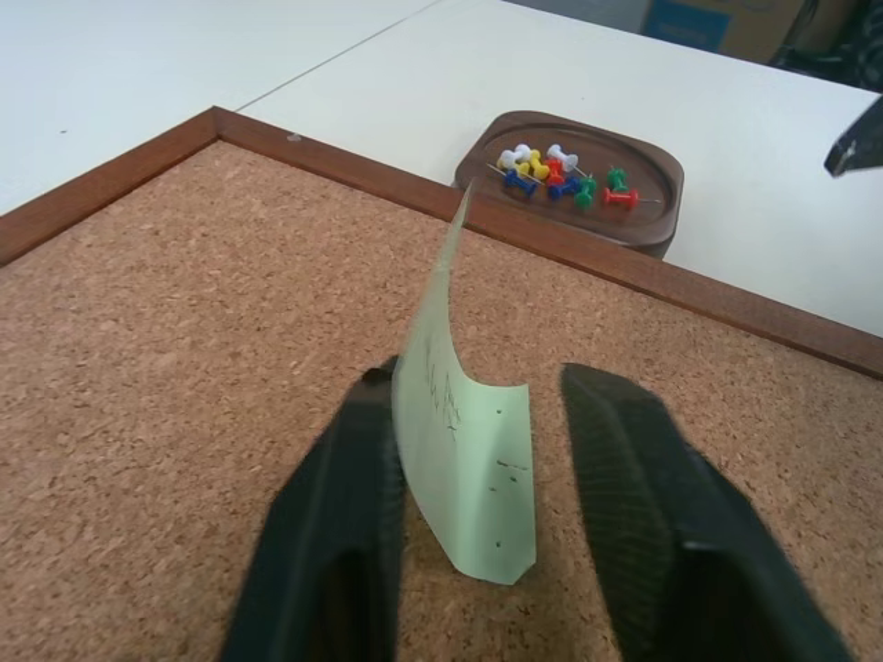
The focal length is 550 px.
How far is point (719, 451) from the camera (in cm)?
13.6
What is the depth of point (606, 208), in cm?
21.1
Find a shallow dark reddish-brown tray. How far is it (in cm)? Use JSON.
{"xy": [645, 228], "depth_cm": 20.3}
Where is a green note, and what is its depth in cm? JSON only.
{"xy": [461, 428], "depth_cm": 13.1}
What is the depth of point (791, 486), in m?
0.132
